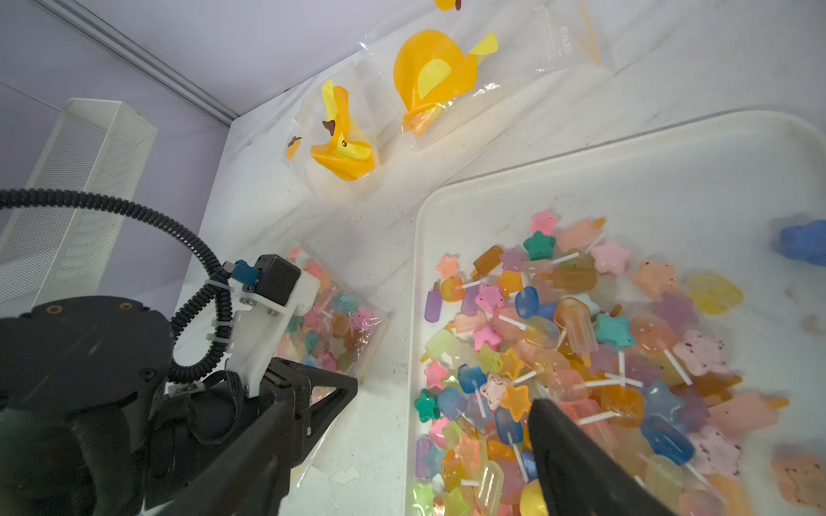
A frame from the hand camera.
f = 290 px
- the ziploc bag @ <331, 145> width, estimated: 0.11 m
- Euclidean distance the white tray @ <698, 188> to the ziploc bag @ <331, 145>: 0.34 m
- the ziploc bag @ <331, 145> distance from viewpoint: 0.36 m
